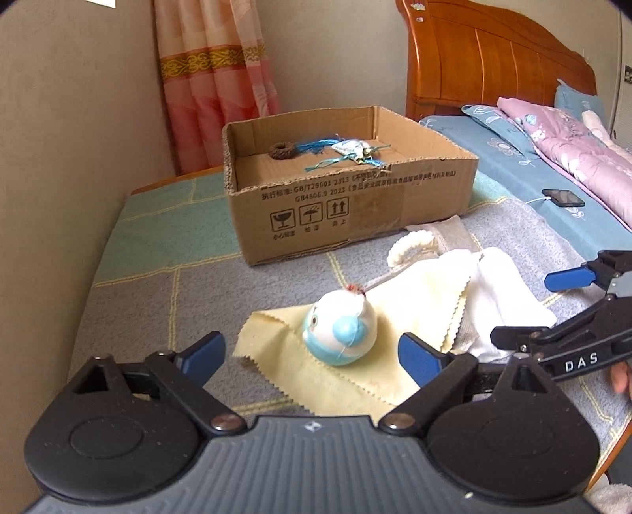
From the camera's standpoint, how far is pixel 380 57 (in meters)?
1.01

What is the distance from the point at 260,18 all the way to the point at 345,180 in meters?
1.08

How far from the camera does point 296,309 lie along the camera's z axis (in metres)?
0.20

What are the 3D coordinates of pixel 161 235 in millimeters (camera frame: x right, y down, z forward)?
(-175, -35, 309)

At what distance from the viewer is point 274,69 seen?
0.97 meters

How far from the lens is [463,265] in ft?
0.60

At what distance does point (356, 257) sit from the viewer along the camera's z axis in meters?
0.27

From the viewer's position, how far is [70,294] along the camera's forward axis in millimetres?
227

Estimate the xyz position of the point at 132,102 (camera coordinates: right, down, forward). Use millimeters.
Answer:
(-353, -320, 434)

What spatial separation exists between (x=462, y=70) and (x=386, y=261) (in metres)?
1.21

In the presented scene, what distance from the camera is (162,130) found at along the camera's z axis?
63.6cm

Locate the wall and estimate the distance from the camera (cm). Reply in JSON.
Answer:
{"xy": [71, 158], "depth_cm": 24.2}

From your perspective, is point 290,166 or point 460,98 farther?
point 460,98

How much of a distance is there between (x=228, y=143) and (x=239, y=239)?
15.9 cm

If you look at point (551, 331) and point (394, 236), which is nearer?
point (551, 331)

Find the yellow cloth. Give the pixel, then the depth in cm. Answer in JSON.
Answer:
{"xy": [347, 379], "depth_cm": 17.9}

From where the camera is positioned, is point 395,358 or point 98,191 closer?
point 395,358

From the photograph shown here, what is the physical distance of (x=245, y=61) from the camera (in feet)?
2.10
